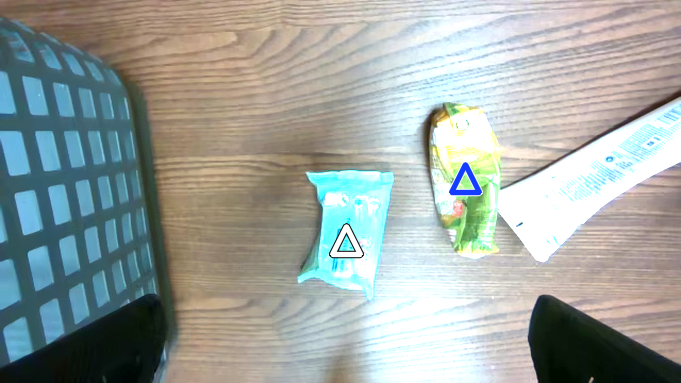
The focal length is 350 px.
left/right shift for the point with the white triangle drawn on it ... right 0.005 m
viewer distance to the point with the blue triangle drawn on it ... 0.304 m
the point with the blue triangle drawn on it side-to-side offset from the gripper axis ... right 0.109 m
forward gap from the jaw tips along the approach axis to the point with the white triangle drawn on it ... 0.213 m
